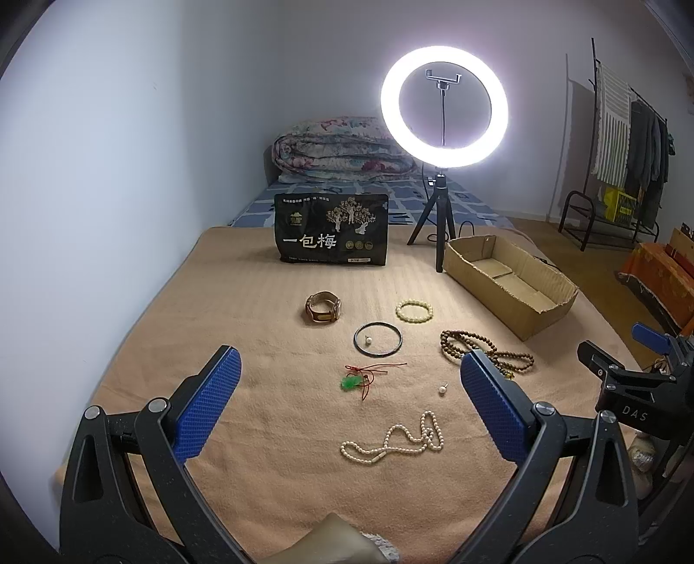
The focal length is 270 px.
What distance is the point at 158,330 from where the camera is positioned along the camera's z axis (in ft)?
1.234

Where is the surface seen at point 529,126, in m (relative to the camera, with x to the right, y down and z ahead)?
(1.387, -1.123, 1.453)

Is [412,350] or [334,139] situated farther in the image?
[334,139]

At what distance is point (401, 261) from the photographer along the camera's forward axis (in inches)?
22.96

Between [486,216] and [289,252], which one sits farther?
[486,216]

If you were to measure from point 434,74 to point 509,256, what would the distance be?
0.430 metres

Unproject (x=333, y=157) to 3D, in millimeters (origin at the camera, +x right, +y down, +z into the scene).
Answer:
(-68, -559, 1198)

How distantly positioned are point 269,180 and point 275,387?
119.7 centimetres

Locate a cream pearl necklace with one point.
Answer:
(394, 441)

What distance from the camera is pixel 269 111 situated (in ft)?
3.778

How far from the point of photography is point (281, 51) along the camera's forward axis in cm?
116.2

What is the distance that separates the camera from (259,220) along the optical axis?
84.3 cm

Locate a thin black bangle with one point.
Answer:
(378,339)

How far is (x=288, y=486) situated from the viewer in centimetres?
20.3

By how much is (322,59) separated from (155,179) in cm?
135.8

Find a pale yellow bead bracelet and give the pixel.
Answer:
(414, 311)

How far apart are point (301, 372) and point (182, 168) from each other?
568 millimetres

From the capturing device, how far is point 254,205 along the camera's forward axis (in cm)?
98.4

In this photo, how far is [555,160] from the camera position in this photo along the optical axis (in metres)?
1.569

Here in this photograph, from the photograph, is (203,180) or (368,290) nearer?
(368,290)
